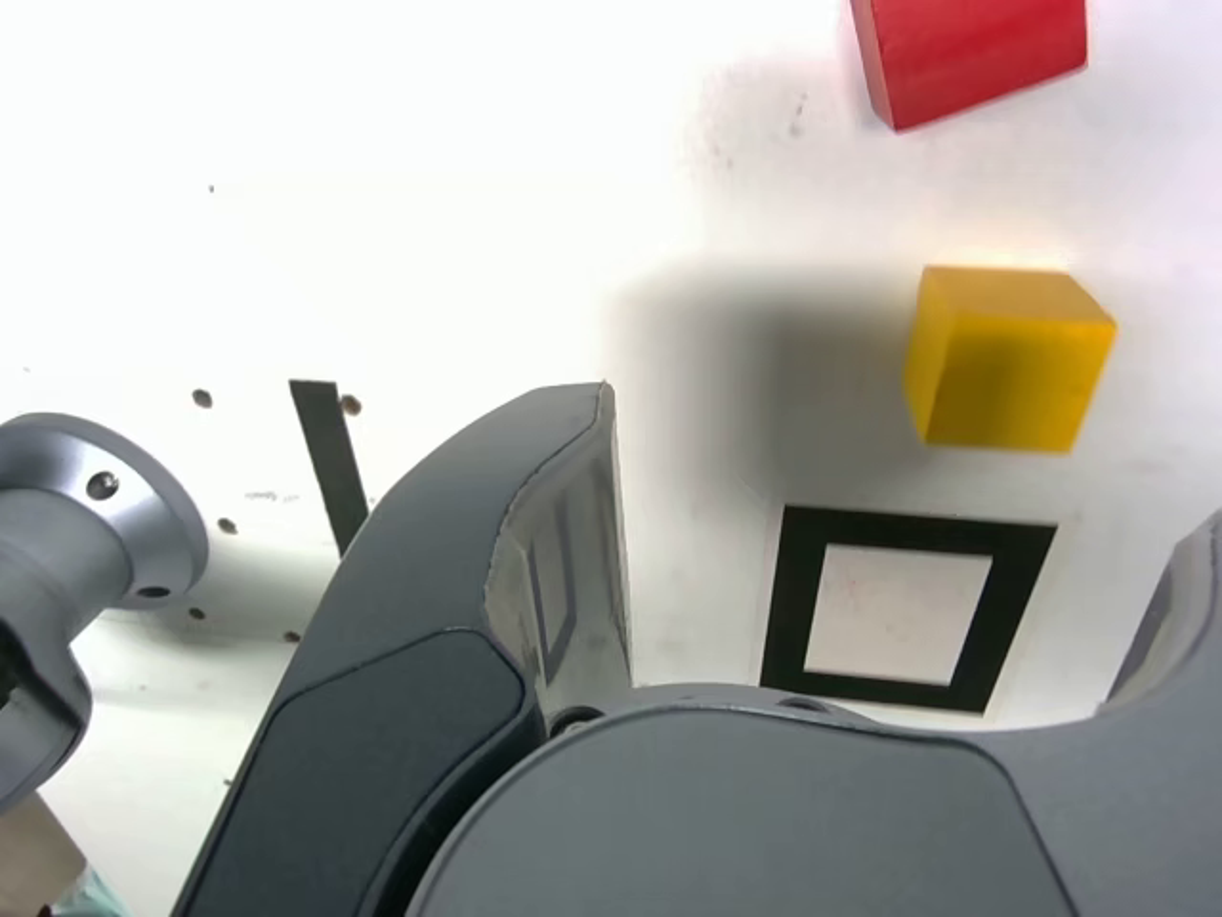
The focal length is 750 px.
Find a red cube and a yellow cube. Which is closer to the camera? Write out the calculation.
Red cube: pixel (940, 58), depth ≈ 16.2 cm
Yellow cube: pixel (1007, 348), depth ≈ 19.5 cm
Depths: 16.2 < 19.5
Answer: red cube
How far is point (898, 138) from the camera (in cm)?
20.8
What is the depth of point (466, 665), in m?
0.072
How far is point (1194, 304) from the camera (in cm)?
21.9
